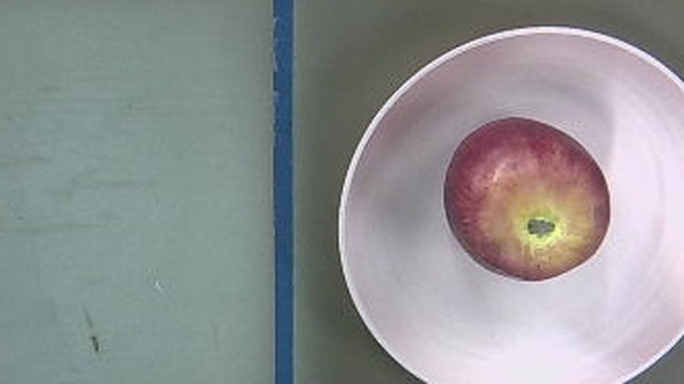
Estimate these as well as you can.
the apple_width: 3 in.
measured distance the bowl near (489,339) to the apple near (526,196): 5 in.
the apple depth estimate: 17 in.
